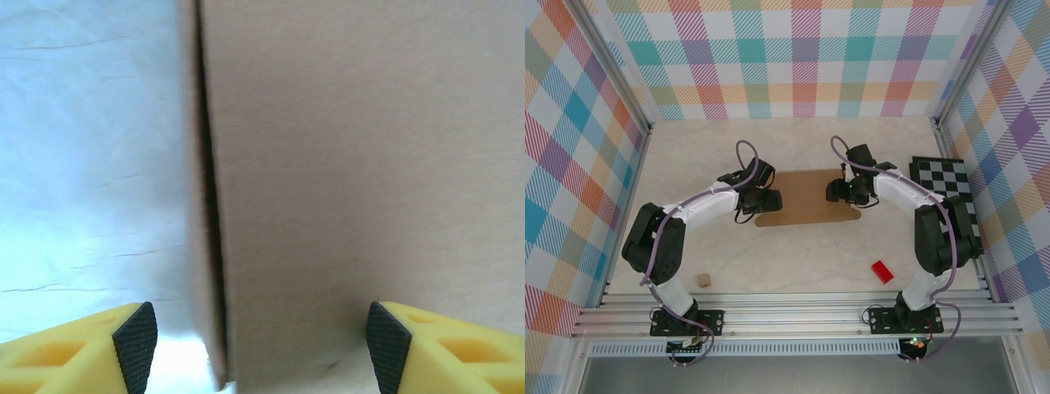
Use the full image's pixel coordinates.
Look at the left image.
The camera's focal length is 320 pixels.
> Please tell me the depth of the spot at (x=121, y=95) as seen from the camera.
13 cm
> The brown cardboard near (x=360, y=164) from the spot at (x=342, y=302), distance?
5 cm
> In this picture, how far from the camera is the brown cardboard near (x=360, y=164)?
12 cm
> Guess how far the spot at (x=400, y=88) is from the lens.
12 cm
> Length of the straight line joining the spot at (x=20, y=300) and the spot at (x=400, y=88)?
17 cm
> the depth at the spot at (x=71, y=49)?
13 cm
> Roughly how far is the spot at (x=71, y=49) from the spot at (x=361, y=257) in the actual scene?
14 cm
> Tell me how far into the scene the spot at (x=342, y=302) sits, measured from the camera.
11 cm
